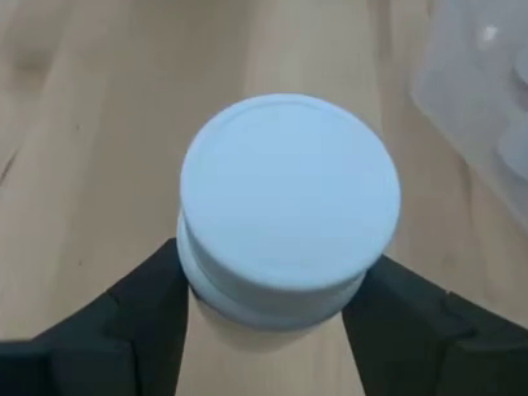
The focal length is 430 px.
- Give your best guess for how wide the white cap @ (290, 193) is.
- 36 millimetres
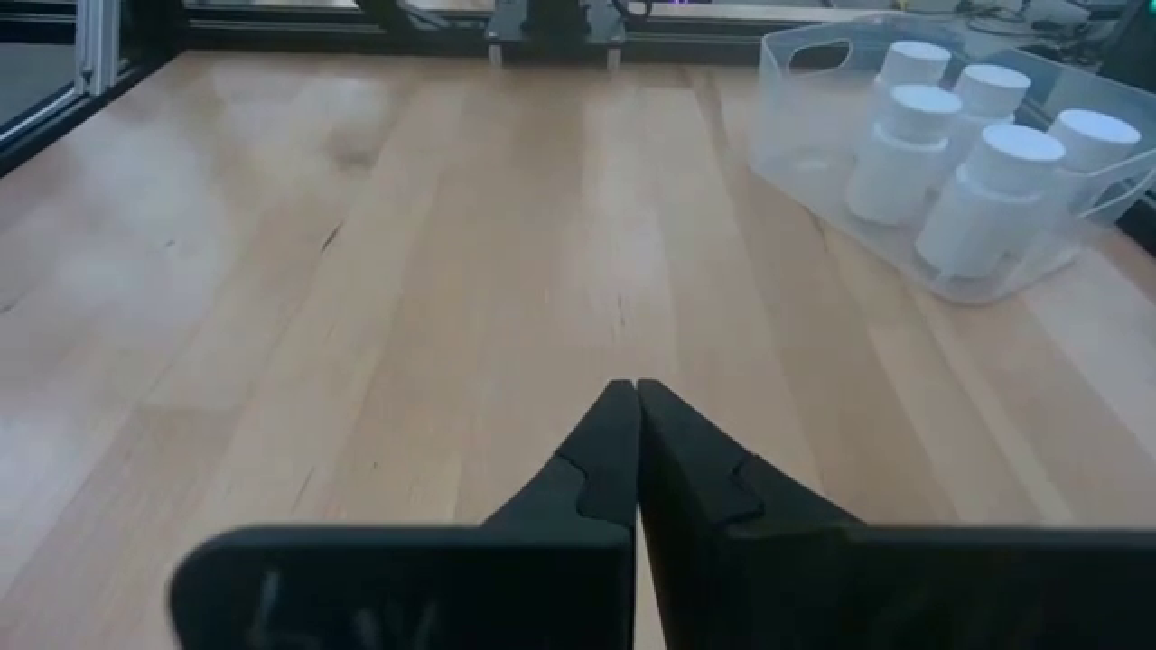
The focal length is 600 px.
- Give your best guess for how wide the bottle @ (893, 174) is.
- 39 millimetres
